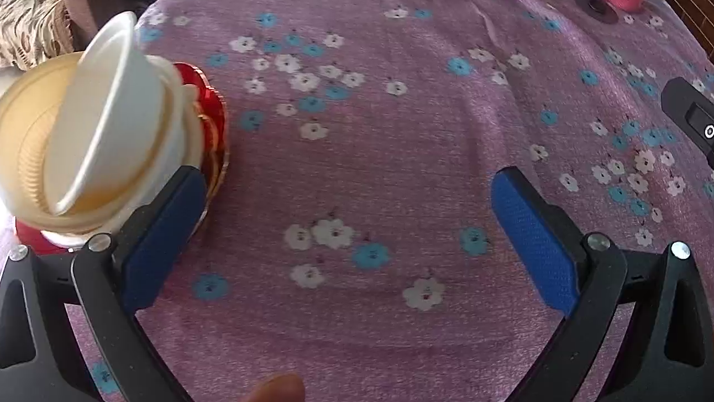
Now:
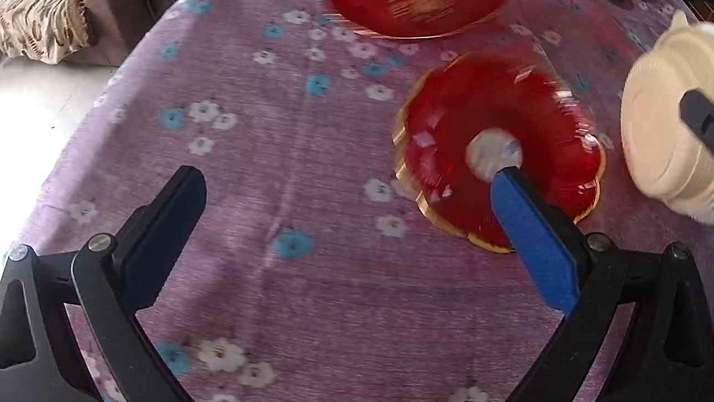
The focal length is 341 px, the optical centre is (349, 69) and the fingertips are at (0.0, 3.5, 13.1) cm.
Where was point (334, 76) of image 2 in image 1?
[269, 112]
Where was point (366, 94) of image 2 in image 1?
[299, 133]
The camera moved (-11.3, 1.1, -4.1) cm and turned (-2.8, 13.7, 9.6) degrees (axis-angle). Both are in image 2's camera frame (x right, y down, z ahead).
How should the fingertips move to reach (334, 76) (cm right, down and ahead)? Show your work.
Match in image 1: (269, 112)
Lens distortion: small
With the camera's turn undone = (269, 112) rotated by (2.8, -13.7, -9.6) degrees = (185, 119)
Disparity in x = 185 − 334 = -149 px
Pixels from centre = 185 − 349 = -164 px
Depth = (focal length × move right − pixels from centre × move ahead) / disparity = (341 × (-11.3) − (-164) × (-4.1)) / (-149) = (-3853.3 − 672.4) / (-149) = -4525.7 / (-149) = 30.4 cm
Right of the camera = (x − centre x) × depth / focal length = (334 − 349) × 30.4 / 341 = -1.3 cm
Down from the camera = (y − centre y) × depth / focal length = (76 − 69) × 30.4 / 341 = 0.6 cm
Offset = (right, down, depth) − fingertips = (-1.3, 0.6, 30.4) − (0.0, 3.5, 13.1) = (-1.3, -2.9, 17.3) cm
Between the fingers? no
